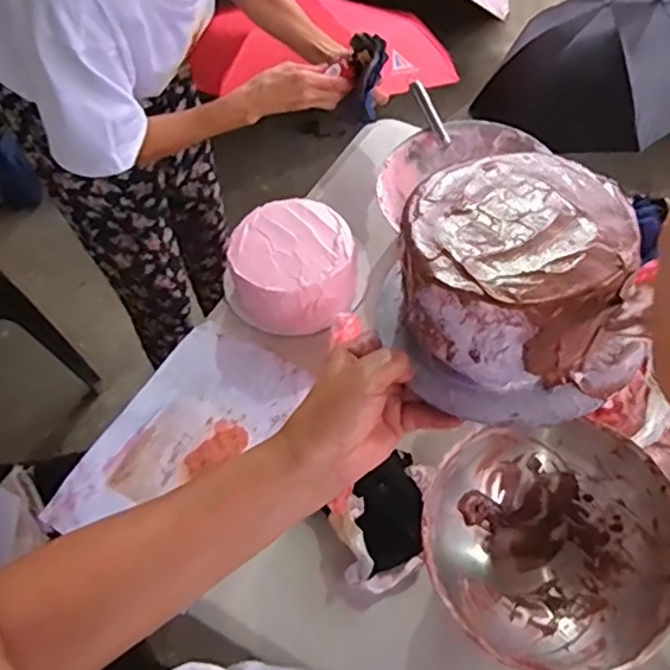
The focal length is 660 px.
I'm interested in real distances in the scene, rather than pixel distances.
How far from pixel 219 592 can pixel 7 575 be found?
35.0cm

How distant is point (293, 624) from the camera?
0.71 metres

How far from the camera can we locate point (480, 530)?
0.71m

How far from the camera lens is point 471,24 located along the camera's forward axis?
7.895 feet

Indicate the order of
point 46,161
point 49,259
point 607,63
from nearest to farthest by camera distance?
point 46,161 < point 607,63 < point 49,259

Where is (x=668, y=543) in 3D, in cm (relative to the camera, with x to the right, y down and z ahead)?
(32.4, 20.3, 62.3)

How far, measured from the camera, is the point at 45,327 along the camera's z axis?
1.69m

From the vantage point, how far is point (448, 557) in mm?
660

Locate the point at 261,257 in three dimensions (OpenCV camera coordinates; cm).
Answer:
(-9.1, -9.7, 84.0)

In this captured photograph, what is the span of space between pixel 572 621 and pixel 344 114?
72.19 inches

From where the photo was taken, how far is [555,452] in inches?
27.84

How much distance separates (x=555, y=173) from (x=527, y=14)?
8.226ft

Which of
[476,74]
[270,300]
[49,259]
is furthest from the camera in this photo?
[476,74]

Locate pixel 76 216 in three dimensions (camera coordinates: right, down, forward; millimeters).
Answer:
(-424, -198, 1133)

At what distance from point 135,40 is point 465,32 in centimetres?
192.4

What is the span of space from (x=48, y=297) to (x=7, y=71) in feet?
4.13

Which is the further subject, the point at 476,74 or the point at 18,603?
the point at 476,74

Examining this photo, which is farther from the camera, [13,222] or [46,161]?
[13,222]

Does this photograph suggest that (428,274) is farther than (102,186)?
No

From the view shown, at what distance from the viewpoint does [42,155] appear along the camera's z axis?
3.432 ft

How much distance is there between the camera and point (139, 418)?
0.84 m

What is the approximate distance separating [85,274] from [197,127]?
1.29 meters

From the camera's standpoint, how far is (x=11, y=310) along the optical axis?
1586mm
